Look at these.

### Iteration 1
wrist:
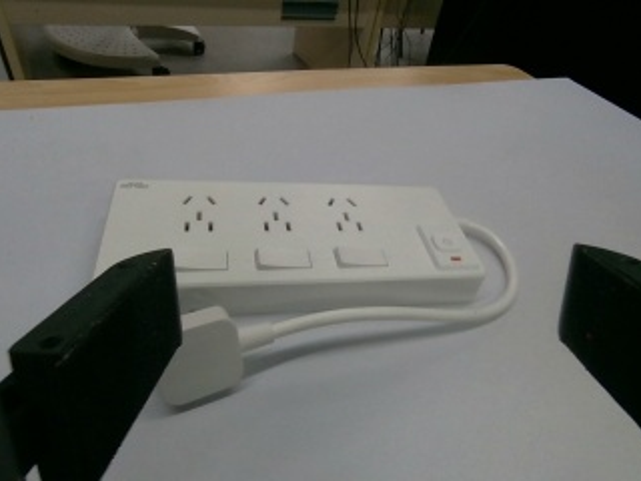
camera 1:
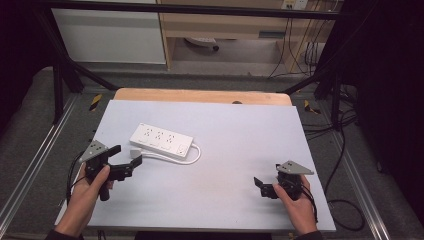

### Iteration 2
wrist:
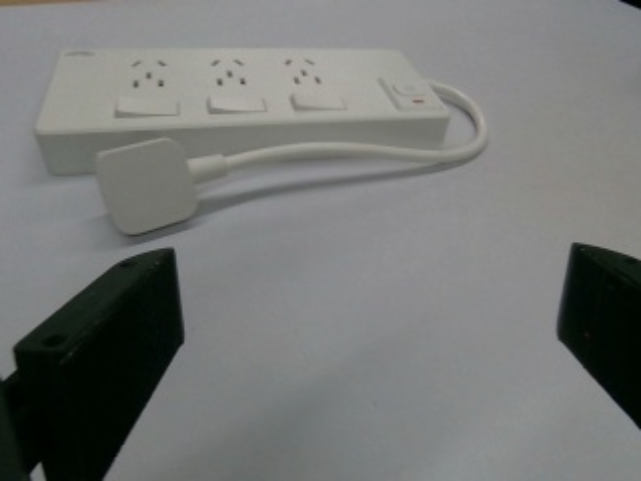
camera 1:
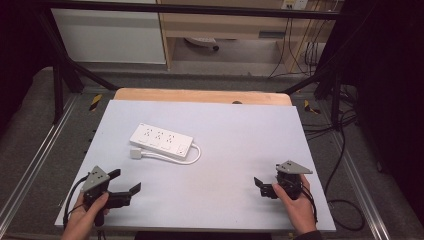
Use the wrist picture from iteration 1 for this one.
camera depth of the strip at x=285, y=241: 24.6 cm
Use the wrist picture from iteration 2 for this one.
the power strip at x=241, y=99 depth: 23.0 cm
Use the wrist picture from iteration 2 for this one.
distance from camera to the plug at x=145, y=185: 18.1 cm
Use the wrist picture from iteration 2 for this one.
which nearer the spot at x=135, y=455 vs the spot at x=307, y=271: the spot at x=135, y=455
